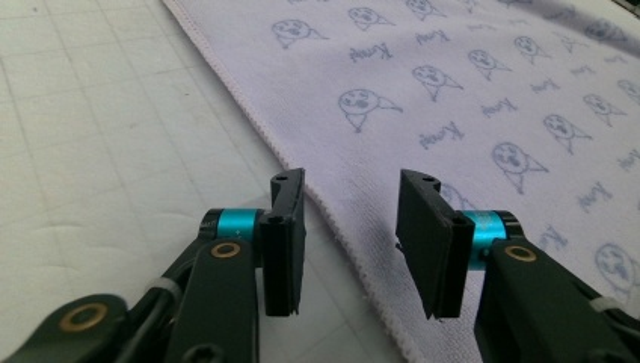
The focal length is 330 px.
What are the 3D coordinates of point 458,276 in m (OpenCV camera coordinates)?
(0.030, 0.020, 0.071)

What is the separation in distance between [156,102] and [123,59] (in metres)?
0.028

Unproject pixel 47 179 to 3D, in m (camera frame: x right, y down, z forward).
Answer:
(-0.084, -0.001, 0.100)

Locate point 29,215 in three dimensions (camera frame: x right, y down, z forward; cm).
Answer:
(-8.3, 1.0, 9.3)

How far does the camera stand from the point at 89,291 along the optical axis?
0.086 meters

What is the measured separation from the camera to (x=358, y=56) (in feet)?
0.562

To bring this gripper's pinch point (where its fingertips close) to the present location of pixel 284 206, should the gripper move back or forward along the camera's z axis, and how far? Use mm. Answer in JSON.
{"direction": "back", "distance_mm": 38}

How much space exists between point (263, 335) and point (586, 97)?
0.249m

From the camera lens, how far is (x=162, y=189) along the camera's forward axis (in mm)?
107

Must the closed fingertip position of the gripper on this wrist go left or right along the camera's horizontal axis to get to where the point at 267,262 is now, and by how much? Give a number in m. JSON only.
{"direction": "left", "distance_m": 0.021}

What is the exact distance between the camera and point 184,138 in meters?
0.121

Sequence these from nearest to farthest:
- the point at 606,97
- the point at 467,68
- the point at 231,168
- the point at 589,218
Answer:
1. the point at 231,168
2. the point at 589,218
3. the point at 467,68
4. the point at 606,97

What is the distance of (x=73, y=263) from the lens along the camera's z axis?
0.291ft

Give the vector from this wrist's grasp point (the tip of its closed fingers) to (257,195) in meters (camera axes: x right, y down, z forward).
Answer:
(-0.032, -0.002, 0.002)

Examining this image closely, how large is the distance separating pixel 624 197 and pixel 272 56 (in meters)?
0.190

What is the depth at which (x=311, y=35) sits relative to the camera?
0.172 meters

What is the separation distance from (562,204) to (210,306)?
6.24 inches

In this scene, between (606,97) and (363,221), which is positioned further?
(606,97)

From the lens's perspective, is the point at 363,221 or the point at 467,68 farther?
the point at 467,68

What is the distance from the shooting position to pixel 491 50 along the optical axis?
0.217 meters

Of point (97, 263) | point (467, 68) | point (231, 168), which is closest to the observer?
point (97, 263)

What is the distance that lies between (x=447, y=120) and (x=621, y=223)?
0.092m

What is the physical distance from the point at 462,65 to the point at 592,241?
116 mm

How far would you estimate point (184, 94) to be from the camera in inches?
5.22

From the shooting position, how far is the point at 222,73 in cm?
13.4

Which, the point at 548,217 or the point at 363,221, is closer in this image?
the point at 363,221

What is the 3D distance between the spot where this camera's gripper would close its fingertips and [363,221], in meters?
0.014
